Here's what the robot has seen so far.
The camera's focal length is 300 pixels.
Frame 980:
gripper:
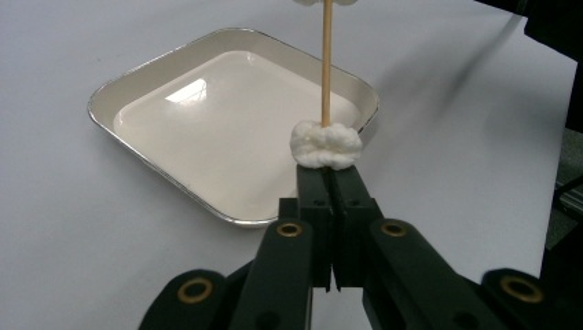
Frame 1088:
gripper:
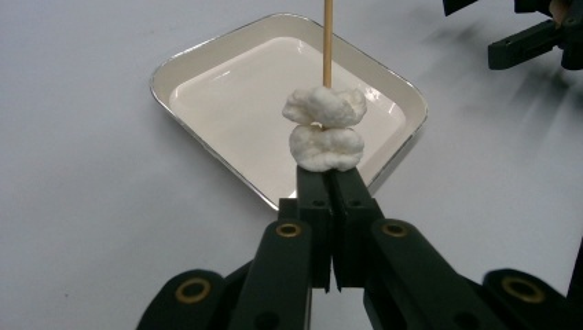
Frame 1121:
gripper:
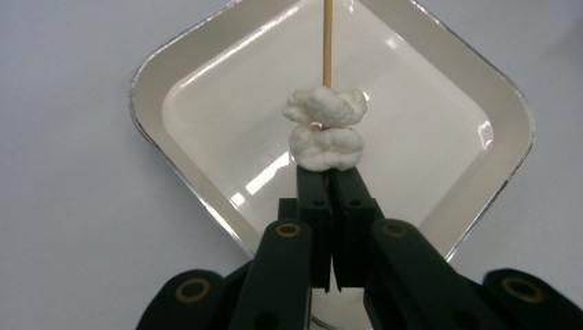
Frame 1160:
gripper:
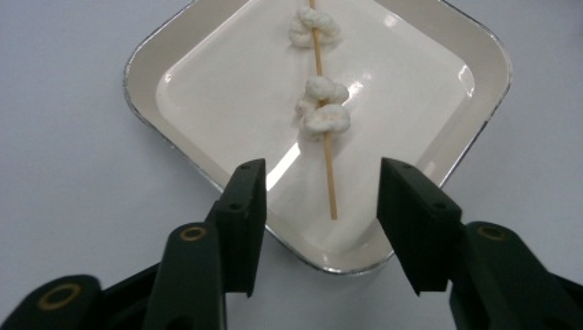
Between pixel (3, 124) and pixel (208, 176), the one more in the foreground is pixel (208, 176).
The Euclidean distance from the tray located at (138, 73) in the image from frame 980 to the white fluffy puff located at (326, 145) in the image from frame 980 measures 165mm.
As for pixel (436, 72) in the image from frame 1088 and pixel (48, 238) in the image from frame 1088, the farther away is pixel (436, 72) in the image from frame 1088.
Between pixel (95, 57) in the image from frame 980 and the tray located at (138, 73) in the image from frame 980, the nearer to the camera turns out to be the tray located at (138, 73) in the image from frame 980.
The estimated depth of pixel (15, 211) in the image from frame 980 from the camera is 151mm.
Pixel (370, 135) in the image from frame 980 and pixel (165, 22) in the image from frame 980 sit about 224mm from each other.
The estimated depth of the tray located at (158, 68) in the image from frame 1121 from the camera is 134mm.
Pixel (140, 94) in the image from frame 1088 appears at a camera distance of 200mm.
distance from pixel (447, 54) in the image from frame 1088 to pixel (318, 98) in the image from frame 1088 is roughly 267mm
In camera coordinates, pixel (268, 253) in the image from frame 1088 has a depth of 63mm.
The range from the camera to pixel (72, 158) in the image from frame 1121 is 132mm.
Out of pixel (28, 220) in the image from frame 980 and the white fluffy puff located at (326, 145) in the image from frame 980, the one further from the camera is pixel (28, 220) in the image from frame 980.
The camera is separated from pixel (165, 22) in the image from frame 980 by 286mm.
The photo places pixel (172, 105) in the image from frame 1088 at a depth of 196mm.
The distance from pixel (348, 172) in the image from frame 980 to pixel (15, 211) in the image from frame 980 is 168mm.
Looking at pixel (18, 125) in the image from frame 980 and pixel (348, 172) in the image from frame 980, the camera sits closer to pixel (348, 172) in the image from frame 980.
